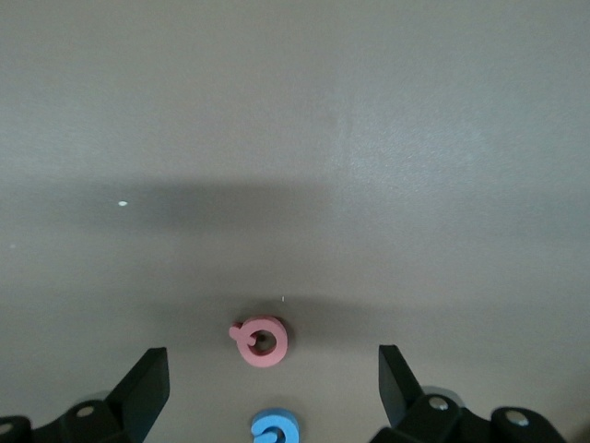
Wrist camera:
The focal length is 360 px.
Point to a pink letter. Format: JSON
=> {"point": [262, 341]}
